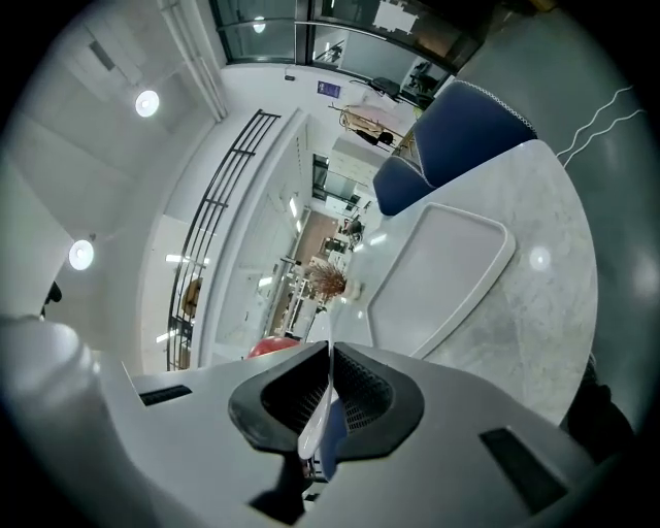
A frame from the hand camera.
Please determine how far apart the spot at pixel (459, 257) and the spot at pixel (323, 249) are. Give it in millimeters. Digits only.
5975

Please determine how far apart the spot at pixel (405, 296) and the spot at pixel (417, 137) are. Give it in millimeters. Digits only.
573

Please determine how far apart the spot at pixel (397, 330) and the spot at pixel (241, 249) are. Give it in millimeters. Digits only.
2869

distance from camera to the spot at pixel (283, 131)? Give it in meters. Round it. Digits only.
2.55

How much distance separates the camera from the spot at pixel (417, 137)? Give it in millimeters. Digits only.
436

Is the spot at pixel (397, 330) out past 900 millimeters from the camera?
no

